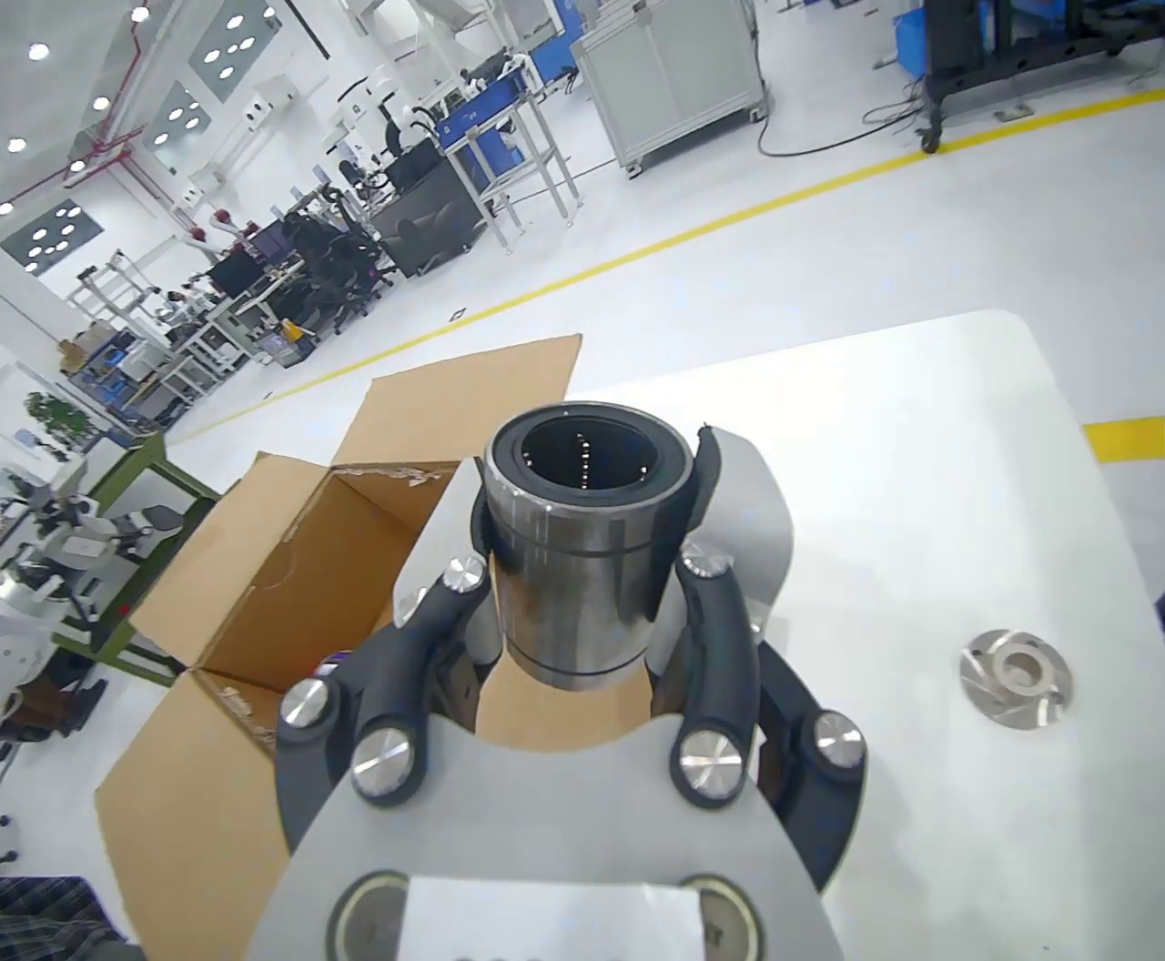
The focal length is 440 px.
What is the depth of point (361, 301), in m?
4.213
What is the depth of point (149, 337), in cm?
427.9
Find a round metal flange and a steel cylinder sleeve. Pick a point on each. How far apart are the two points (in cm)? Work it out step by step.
Round metal flange: at (1015, 678), depth ≈ 21.8 cm
Steel cylinder sleeve: at (582, 554), depth ≈ 9.5 cm
Gap in the image plane ≈ 26.6 cm
Depth gap = 21.8 - 9.5 = 12.3 cm
Distance = √(gap in the image plane² + depth gap²) = √(26.6² + 12.3²) = 29.3 cm
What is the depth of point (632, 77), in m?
2.549
